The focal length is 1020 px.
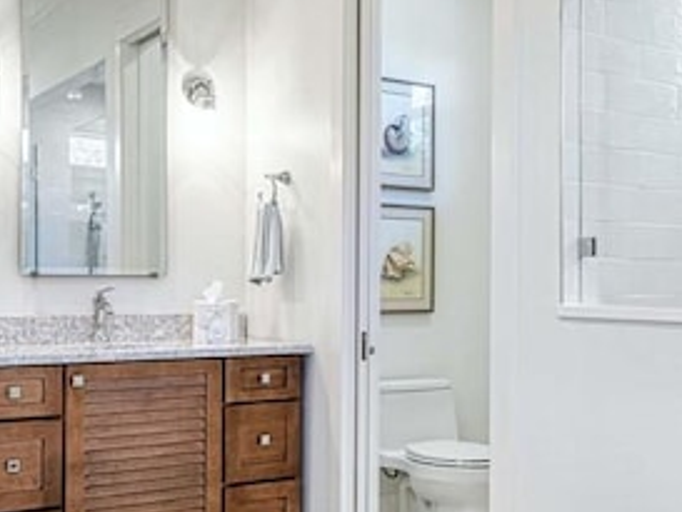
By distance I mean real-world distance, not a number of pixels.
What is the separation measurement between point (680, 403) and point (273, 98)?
6.78 ft

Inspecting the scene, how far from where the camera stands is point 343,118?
3.30 metres

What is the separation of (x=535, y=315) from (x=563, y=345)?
120 millimetres

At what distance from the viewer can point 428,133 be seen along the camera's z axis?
13.9ft

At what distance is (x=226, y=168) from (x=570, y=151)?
5.58 feet

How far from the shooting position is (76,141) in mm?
3545

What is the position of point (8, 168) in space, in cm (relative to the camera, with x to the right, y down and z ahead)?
(-109, -29, 344)

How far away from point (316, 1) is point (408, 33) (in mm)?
835

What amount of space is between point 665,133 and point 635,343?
0.57 metres

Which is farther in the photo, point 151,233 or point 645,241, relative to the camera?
point 151,233

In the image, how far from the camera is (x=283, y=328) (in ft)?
11.9

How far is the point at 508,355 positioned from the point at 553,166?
1.62 feet

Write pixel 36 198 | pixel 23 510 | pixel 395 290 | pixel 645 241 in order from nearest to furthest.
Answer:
pixel 645 241, pixel 23 510, pixel 36 198, pixel 395 290

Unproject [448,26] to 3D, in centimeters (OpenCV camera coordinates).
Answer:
(46, -98, 434)

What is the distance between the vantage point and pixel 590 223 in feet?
8.03

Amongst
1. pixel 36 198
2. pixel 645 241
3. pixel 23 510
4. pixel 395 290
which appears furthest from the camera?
pixel 395 290

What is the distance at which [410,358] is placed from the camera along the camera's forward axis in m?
4.19

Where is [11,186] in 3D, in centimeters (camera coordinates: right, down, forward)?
(-108, -23, 344)

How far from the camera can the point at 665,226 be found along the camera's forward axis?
7.98ft

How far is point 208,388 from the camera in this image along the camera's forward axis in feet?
10.6

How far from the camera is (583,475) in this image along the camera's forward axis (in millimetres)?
2326

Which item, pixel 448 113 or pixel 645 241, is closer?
pixel 645 241

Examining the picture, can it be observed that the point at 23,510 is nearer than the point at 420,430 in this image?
Yes
